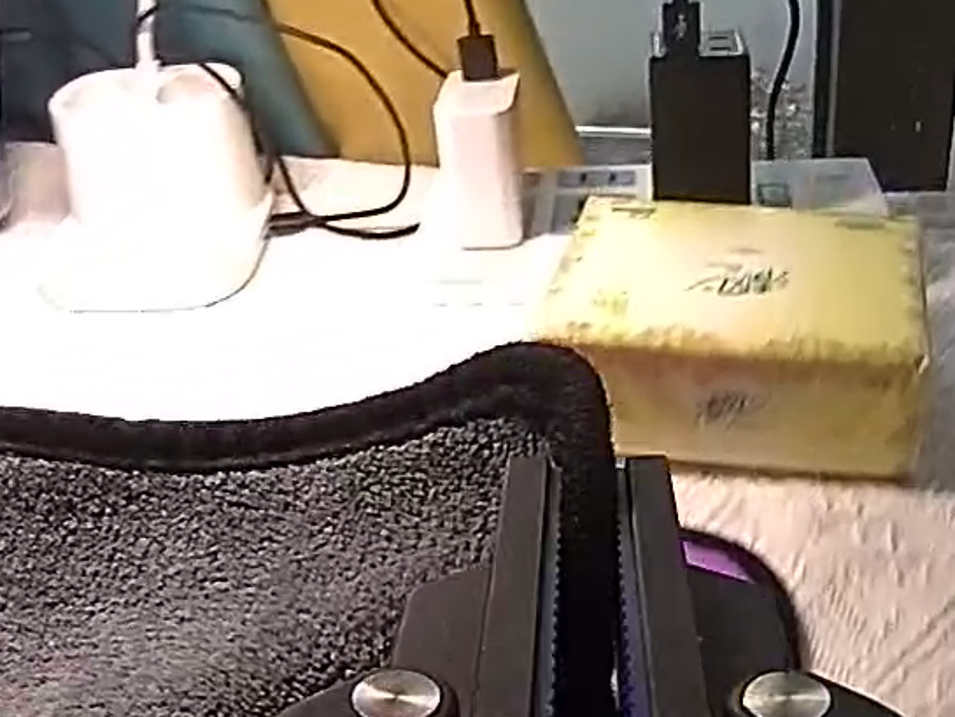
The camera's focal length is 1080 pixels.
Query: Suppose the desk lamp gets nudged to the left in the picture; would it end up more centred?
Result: No
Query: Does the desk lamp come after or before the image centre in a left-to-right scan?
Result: Before
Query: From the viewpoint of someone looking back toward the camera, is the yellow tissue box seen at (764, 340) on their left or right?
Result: Left
